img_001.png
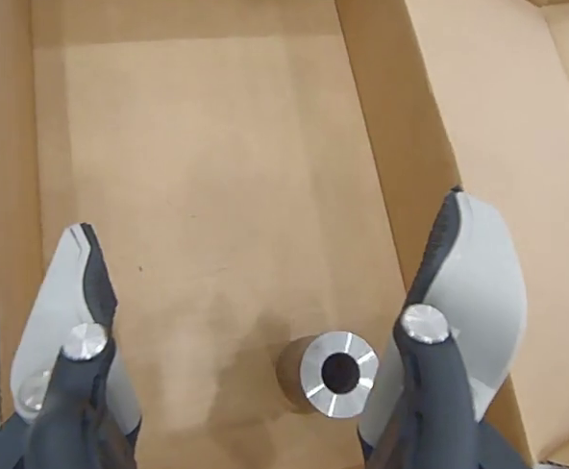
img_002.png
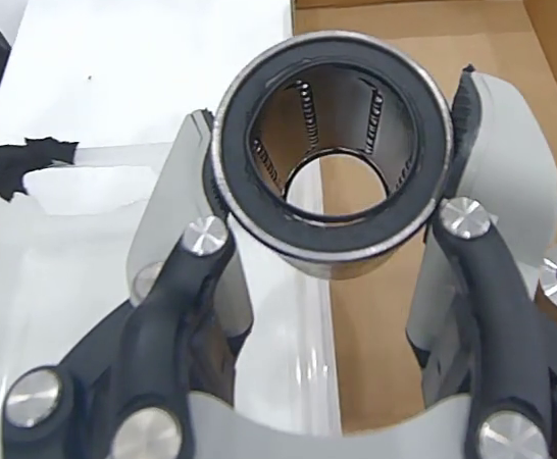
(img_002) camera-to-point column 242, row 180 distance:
10.6 cm
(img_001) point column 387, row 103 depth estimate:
27.6 cm
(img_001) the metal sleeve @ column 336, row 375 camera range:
21.6 cm
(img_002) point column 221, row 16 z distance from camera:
39.6 cm
